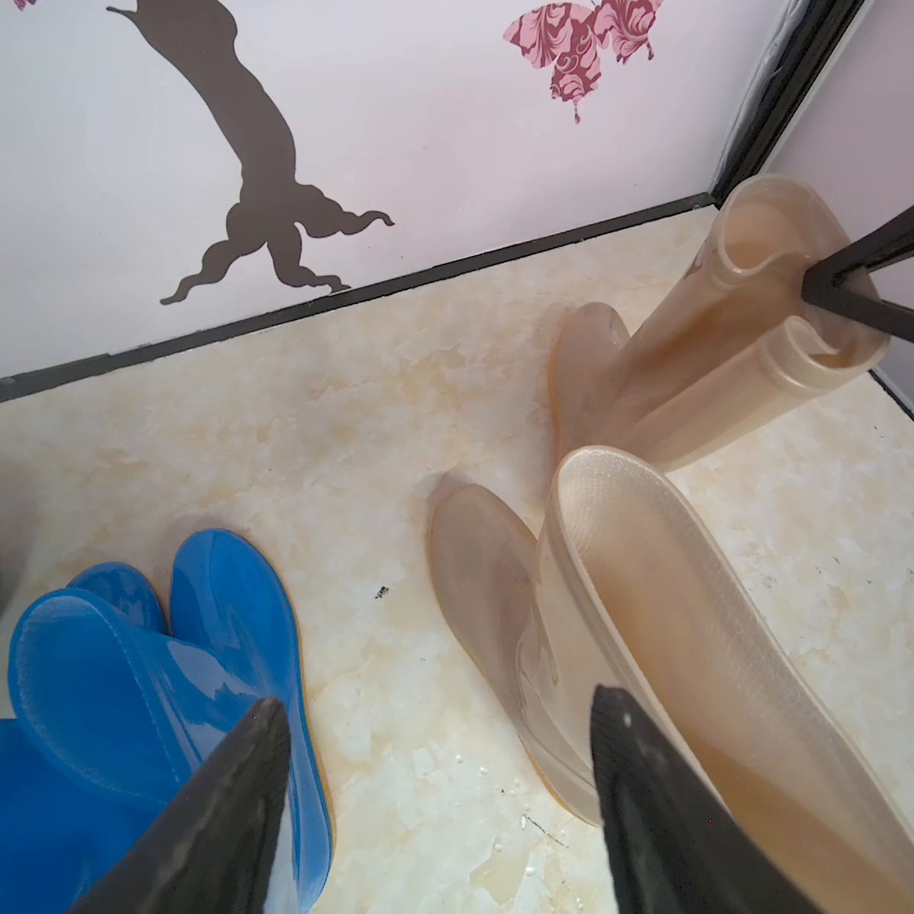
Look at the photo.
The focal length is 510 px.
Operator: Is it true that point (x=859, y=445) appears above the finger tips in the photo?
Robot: yes
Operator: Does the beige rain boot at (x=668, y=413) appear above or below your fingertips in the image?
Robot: above
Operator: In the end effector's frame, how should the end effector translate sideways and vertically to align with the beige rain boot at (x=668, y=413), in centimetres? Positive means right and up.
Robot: 14.0, -3.7
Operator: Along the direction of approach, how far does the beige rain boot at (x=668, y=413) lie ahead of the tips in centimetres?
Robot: 21.4
